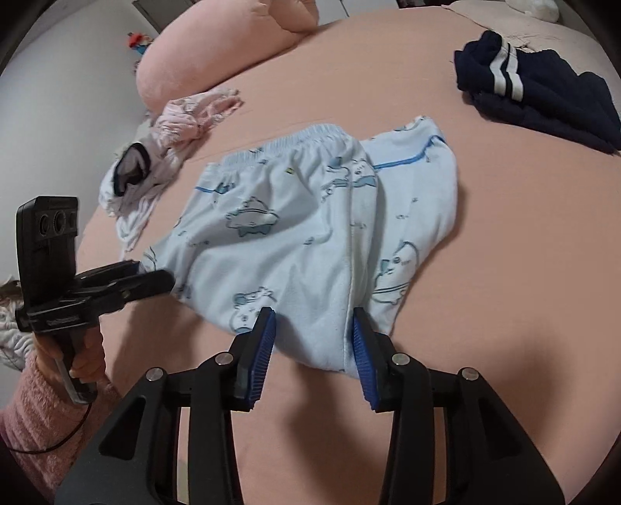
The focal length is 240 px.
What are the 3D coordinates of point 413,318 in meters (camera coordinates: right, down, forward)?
(0.056, 0.033, 0.116)

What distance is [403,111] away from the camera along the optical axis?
19.9 centimetres

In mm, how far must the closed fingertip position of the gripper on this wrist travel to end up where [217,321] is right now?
66

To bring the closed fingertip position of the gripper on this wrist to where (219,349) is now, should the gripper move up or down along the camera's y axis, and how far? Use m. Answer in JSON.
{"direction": "down", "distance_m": 0.032}

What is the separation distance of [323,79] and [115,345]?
1.664 ft

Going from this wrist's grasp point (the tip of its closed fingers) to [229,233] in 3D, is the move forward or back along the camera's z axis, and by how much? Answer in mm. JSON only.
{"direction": "forward", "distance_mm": 24}

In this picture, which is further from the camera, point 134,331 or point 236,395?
point 134,331

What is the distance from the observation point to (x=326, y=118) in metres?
0.245

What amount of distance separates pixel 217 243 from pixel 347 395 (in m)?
0.126

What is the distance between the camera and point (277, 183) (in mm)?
152

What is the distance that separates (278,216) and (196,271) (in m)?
0.072

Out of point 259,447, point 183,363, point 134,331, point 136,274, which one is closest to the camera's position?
point 259,447

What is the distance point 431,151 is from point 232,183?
14.1 cm

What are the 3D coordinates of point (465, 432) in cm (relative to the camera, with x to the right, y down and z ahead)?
(4.4, 4.9, 4.2)

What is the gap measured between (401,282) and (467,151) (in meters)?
0.128

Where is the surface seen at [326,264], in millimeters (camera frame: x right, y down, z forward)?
(9, 4, 122)

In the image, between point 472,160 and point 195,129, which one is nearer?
point 472,160

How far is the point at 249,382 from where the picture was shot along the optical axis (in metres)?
0.067

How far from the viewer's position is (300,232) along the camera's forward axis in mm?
144

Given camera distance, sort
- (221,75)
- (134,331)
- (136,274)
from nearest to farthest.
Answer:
(136,274)
(134,331)
(221,75)

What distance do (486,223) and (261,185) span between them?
0.489 ft

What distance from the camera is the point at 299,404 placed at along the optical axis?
0.388 feet

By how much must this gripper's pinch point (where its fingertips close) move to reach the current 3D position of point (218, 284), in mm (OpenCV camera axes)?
(-60, -18, 20)

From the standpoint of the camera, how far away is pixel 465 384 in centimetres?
5.7

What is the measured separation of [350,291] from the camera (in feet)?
0.374

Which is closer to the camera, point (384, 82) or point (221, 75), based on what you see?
point (384, 82)

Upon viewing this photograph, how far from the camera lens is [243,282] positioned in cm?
14.3
